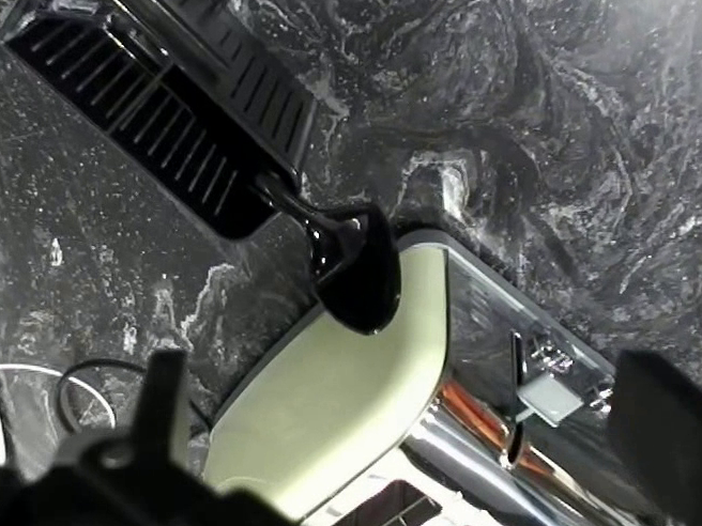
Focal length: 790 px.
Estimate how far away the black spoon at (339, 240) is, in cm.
40.0
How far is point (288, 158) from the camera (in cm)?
40.9
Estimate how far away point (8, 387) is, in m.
0.680
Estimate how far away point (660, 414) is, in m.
0.141
